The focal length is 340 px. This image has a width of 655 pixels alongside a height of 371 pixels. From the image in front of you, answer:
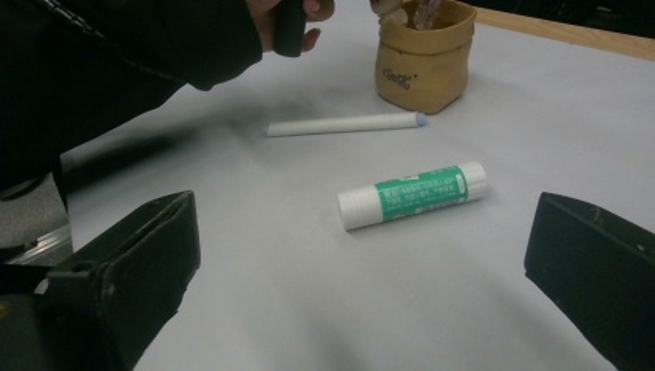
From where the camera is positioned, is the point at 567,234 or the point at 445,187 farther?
the point at 445,187

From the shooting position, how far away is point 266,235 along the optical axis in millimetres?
233

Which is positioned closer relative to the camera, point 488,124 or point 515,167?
point 515,167

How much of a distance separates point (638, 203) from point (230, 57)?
0.288 m

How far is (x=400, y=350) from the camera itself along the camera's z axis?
0.167m

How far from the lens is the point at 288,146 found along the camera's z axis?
0.995 feet

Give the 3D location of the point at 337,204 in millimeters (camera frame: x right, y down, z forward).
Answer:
(8, 14, 244)

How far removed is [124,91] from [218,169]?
0.092 meters

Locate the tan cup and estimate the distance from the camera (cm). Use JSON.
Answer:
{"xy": [424, 65], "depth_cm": 27.3}

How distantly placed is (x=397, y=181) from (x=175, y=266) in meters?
0.162

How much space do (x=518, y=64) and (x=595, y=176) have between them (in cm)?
16.9

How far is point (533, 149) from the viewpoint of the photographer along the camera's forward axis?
0.254 meters

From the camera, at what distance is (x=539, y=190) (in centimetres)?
22.5

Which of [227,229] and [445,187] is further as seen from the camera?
[227,229]

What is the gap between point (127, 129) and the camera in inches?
14.49

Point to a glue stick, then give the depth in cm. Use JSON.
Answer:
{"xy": [414, 194], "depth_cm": 21.1}

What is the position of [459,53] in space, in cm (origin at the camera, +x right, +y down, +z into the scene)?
(10.8, -10.7, 27.1)

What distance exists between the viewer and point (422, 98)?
293 mm

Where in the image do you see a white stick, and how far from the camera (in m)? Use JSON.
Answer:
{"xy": [345, 122], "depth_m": 0.298}

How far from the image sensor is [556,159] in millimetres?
243
